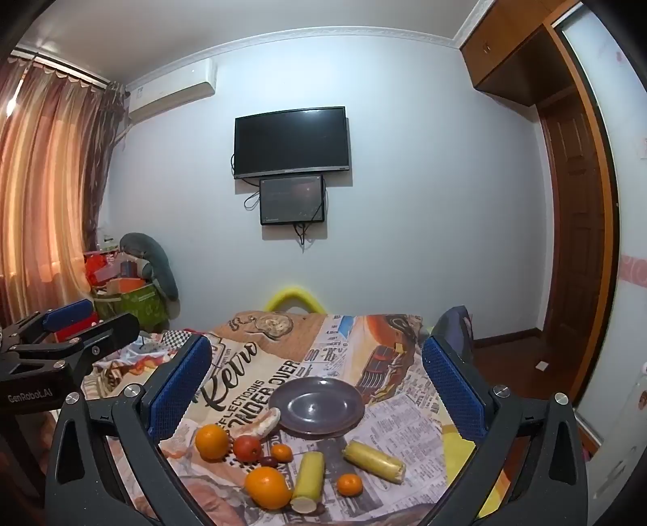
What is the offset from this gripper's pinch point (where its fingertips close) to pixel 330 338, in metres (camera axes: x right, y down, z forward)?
(0.045, 0.184, 0.637)

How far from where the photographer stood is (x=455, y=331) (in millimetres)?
1356

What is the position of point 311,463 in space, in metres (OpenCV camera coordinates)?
(-0.007, 0.291, 0.291)

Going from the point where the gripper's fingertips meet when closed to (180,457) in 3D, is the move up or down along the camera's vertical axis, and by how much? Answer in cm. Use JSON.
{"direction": "down", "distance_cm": 28.2}

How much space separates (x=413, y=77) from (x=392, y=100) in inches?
12.11

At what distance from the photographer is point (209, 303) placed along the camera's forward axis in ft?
5.54

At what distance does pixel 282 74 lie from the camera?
139.2 centimetres

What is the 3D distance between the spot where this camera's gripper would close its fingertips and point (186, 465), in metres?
0.37

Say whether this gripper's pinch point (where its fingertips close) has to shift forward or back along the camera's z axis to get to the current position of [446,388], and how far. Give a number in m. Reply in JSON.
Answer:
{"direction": "back", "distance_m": 0.038}

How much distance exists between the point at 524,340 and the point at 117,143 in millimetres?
4032

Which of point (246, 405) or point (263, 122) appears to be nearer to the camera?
point (246, 405)

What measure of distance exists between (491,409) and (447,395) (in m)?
0.03

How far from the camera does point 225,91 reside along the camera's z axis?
1.44 m

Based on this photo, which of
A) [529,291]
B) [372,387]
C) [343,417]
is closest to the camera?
[343,417]

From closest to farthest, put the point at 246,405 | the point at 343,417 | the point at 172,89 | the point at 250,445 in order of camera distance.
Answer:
the point at 250,445, the point at 343,417, the point at 246,405, the point at 172,89

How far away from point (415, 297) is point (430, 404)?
1224mm

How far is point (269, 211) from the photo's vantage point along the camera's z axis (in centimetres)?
148.2

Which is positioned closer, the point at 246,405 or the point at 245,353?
the point at 246,405

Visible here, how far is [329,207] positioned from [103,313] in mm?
1741

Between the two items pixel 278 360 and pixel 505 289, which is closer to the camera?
pixel 278 360

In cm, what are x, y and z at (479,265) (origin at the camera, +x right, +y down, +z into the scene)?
(116.1, -1.8, 150.6)

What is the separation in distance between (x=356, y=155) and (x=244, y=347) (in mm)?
1311

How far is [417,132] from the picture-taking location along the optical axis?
1400 millimetres

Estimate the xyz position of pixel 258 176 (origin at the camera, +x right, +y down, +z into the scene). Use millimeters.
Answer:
(-360, -575, 1471)

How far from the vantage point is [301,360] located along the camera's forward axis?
677 millimetres

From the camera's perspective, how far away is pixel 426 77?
1311 mm

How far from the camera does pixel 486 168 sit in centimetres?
139.1
